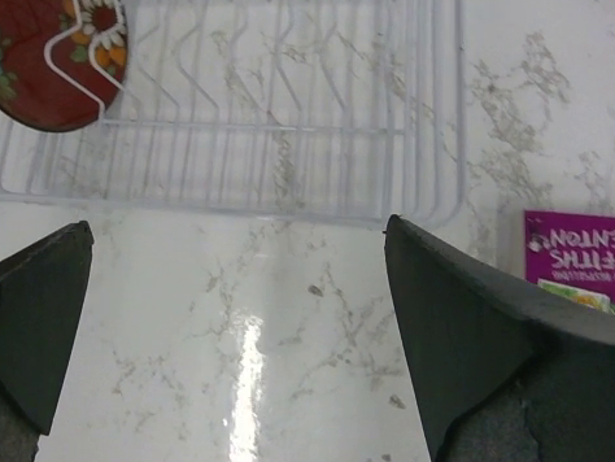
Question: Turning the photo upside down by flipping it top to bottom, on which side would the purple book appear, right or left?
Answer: right

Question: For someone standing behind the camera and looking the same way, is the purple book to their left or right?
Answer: right

